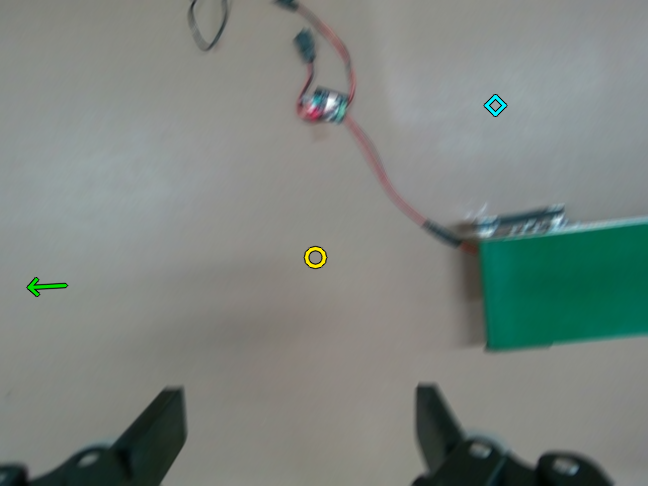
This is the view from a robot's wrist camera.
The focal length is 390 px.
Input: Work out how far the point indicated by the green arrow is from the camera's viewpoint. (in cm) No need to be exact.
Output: 63 cm
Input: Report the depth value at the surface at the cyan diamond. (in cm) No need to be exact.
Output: 54 cm
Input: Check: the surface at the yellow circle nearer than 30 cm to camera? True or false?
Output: false
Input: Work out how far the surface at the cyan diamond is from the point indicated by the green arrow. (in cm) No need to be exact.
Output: 76 cm
